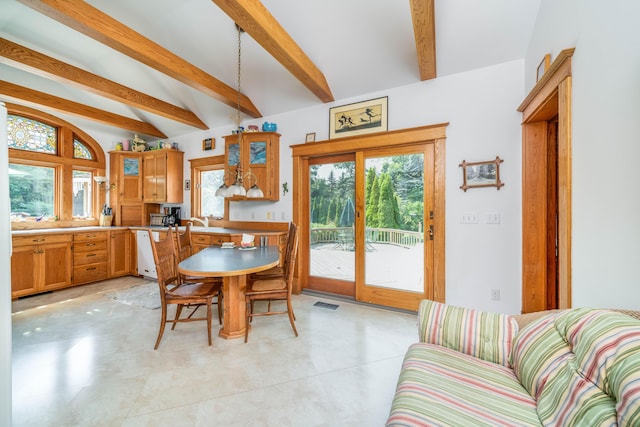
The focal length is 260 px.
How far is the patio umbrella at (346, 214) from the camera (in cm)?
349.0
